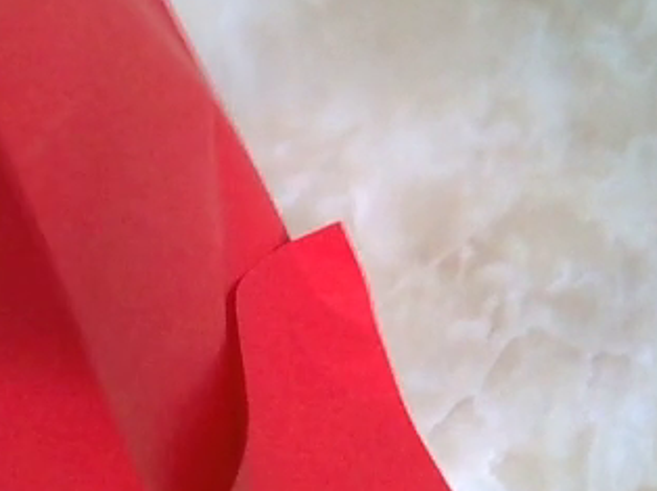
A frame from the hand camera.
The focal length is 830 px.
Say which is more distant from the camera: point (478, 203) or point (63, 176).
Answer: point (478, 203)
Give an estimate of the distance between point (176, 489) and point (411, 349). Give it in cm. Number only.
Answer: 7.3
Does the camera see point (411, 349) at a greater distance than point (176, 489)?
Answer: yes
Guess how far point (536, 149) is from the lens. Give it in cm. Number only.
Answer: 25.0
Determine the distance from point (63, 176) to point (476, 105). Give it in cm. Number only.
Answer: 12.1
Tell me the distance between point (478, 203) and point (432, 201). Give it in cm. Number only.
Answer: 1.7
